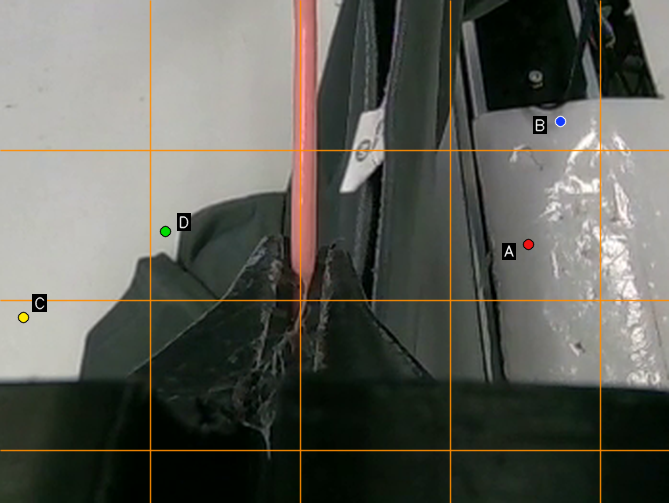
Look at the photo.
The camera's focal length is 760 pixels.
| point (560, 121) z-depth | 50.9 cm |
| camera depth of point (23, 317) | 54.3 cm |
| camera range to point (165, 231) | 54.8 cm |
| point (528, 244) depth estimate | 48.1 cm |
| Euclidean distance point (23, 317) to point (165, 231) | 11.7 cm |
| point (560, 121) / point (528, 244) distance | 9.4 cm |
